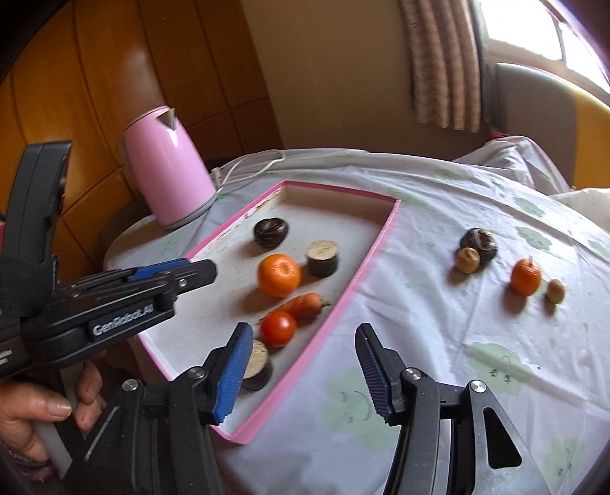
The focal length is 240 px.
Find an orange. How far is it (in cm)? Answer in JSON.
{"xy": [278, 273], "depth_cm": 20.4}
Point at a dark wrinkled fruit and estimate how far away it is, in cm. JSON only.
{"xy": [270, 231], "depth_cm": 27.1}
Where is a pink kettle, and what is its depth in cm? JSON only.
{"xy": [166, 165], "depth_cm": 34.5}
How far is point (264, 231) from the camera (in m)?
0.271
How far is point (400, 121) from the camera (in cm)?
101.6
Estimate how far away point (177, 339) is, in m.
0.208
